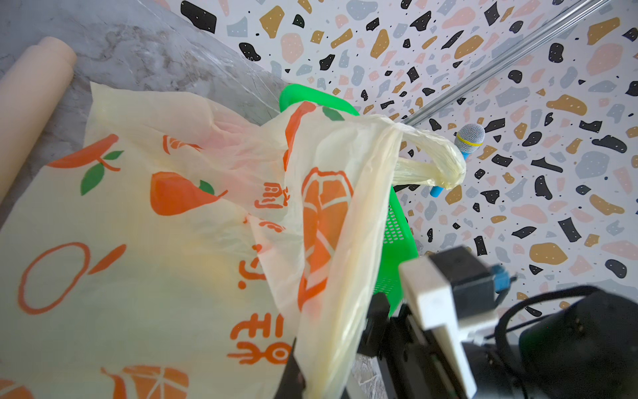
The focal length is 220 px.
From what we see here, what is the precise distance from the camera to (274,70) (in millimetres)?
520

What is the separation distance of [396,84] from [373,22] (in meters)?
0.210

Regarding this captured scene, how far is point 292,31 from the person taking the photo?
451mm

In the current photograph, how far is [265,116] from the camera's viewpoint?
43.5 cm

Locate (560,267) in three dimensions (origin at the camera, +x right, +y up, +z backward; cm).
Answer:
(61.5, -13.2, -55.8)

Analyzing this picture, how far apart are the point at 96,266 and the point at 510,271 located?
85.0 cm

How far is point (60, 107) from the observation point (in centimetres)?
22.3

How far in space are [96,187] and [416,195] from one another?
0.814 m

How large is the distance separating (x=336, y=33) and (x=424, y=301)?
0.529m

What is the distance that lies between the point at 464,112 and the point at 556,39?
233mm

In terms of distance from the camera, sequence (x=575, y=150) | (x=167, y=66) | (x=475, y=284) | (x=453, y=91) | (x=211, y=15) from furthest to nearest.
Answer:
(x=453, y=91) > (x=575, y=150) > (x=211, y=15) > (x=167, y=66) > (x=475, y=284)

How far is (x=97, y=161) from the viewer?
204mm

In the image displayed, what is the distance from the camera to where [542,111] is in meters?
0.593

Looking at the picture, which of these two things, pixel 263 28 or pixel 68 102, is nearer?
pixel 68 102

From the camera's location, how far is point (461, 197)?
27.79 inches

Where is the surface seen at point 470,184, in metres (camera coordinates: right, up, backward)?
(0.480, 0.075, -0.691)

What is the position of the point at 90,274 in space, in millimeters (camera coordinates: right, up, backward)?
(-175, -46, -173)

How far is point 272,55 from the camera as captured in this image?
1.592 feet

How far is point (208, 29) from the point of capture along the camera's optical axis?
1.359ft

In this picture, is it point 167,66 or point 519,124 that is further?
point 519,124

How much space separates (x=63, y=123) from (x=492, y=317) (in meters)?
0.392

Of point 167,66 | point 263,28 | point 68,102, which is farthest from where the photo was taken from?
point 263,28
